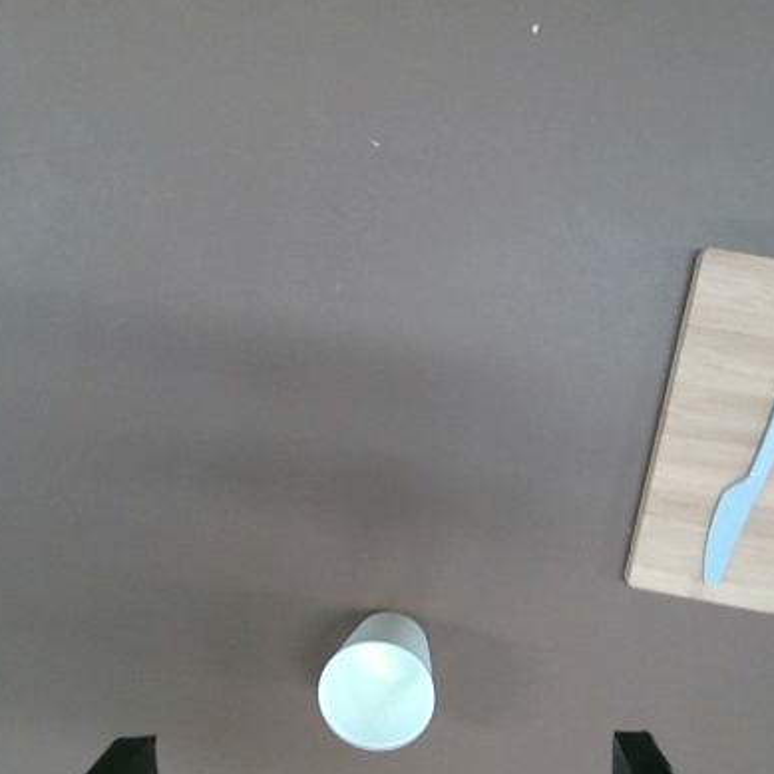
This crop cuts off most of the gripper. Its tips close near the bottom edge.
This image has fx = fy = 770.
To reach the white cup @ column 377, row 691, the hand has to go left.
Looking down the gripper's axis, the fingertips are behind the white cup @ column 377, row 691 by 13.3 in.
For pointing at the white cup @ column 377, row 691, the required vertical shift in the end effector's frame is down.
